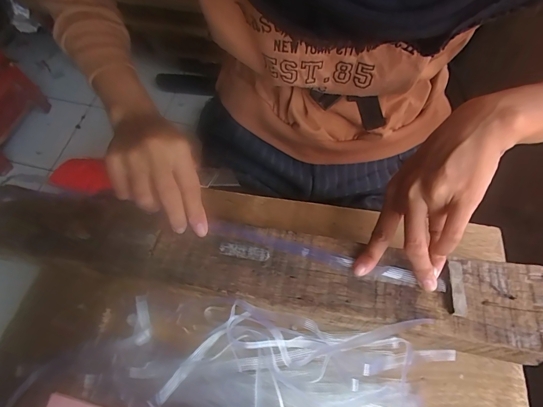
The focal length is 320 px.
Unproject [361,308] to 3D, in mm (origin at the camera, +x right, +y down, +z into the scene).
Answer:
(72, 85, 259)

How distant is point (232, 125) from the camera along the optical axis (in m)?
0.438

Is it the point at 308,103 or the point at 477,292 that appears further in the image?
the point at 308,103

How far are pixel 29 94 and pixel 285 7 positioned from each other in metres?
1.250

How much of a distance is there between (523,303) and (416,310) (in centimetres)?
8.4

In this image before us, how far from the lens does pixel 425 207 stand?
9.57 inches

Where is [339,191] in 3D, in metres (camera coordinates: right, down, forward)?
(0.089, -0.016, 0.420)

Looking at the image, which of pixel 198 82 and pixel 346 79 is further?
pixel 198 82

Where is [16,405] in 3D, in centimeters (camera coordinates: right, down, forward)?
(-20.9, 16.6, 25.9)

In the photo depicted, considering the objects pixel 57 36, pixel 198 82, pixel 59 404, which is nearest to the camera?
pixel 59 404

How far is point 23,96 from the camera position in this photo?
3.509 feet

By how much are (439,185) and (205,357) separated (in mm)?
233

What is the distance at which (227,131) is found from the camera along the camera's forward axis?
0.448 meters

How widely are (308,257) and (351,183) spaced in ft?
0.572

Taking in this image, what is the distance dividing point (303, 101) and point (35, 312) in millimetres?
360

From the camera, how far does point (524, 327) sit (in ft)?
0.818

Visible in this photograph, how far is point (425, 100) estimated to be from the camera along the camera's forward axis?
1.284ft

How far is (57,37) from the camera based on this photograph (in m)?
0.314

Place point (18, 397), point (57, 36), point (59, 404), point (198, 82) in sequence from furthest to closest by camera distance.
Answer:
point (198, 82)
point (57, 36)
point (18, 397)
point (59, 404)

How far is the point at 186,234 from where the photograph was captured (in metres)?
0.293

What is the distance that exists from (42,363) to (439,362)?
0.347m

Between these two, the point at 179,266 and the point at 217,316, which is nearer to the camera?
the point at 179,266

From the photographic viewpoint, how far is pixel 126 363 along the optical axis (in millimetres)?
277
